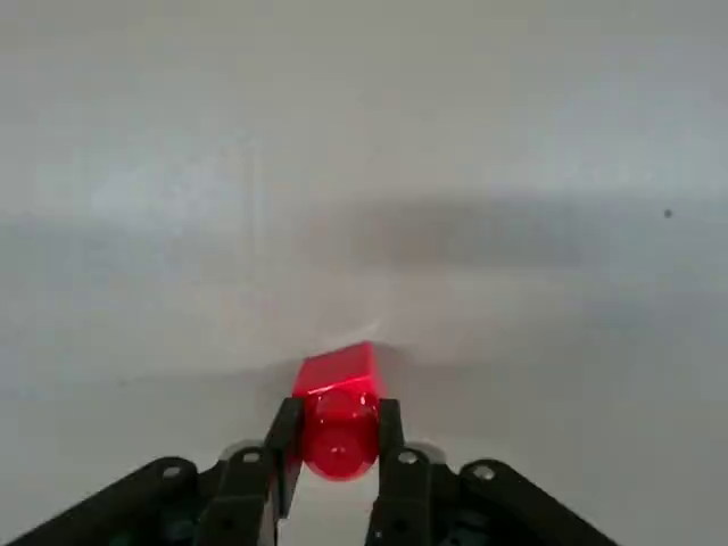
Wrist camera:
Quick one: depth of pixel (609, 379)? Tell me briefly.

Roughly 0.199 metres.

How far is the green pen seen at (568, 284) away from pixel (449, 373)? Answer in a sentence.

I don't see any green pen in this image.

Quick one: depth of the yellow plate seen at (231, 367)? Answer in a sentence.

I'd need a view that shows the yellow plate, and this one doesn't.

